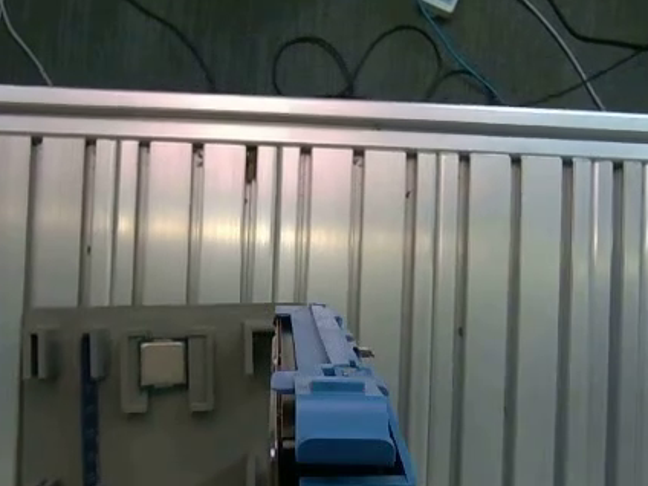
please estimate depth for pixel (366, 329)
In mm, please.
Around 450mm
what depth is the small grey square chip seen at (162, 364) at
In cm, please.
Around 41.7cm
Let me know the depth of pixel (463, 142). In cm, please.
Around 47.2cm
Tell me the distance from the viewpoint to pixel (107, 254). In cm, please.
Around 44.1cm
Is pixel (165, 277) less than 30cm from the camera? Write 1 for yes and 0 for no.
0
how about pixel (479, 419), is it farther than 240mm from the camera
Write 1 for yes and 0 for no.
1
